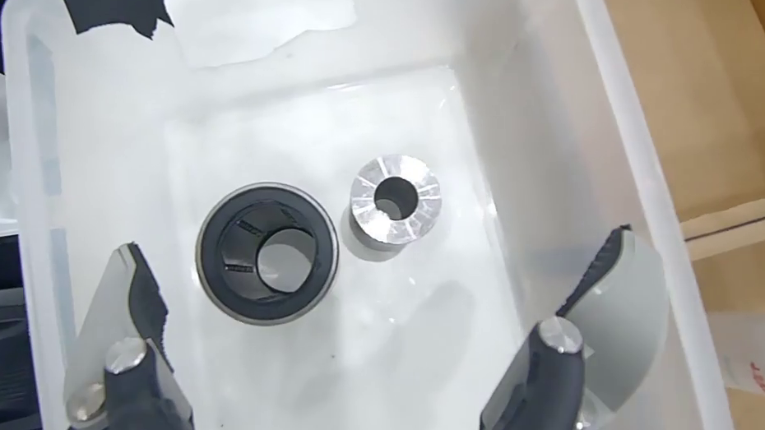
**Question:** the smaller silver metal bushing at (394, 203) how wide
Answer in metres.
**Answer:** 0.04 m.

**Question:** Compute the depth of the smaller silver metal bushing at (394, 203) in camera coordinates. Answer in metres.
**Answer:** 0.17 m.

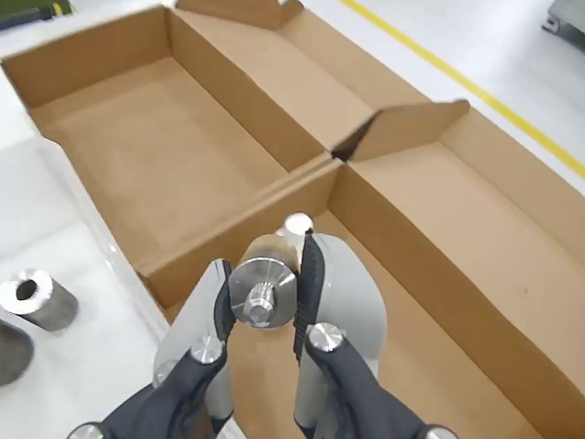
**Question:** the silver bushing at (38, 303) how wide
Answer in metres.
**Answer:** 0.04 m.

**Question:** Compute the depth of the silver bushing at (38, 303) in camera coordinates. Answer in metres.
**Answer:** 0.25 m.

